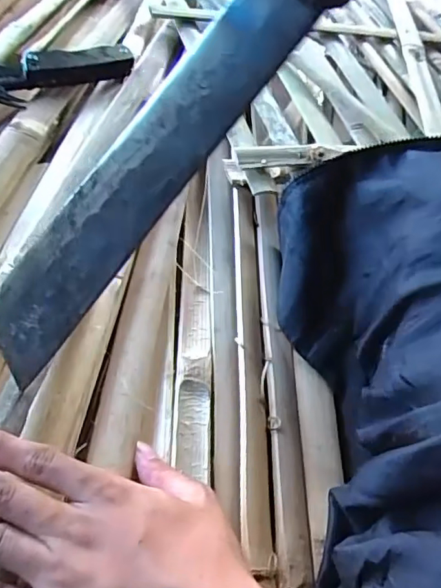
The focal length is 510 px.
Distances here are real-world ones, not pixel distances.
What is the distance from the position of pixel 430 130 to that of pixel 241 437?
1.543 feet

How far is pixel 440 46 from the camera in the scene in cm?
72.6

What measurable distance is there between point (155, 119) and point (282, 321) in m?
0.234

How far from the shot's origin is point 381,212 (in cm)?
40.7

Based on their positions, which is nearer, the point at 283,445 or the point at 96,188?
the point at 96,188

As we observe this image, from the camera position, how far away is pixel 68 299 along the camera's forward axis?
27.1 centimetres

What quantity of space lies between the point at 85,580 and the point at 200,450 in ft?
0.389

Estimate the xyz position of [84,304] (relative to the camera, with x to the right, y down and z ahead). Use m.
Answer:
(-0.070, 0.006, 0.269)

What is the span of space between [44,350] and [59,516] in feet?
0.280

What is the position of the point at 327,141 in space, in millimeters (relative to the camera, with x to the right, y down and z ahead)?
(116, -165, 550)

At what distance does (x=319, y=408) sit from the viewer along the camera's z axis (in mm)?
399

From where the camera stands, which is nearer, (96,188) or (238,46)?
(238,46)

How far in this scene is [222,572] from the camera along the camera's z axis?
0.244 meters

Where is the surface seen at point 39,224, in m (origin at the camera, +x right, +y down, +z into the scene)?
(-0.136, -0.053, 0.391)

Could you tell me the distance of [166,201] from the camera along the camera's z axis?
9.15 inches

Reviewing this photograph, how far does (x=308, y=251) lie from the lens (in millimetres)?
423

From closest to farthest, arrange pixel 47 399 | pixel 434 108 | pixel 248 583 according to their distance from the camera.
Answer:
1. pixel 248 583
2. pixel 47 399
3. pixel 434 108

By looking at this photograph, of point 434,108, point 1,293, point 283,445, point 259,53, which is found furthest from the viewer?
point 434,108

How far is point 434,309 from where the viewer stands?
345 millimetres

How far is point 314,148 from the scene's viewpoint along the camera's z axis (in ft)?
1.623

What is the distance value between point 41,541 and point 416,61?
67.6 cm

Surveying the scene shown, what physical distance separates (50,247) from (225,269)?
200 mm

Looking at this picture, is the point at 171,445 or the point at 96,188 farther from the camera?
the point at 171,445
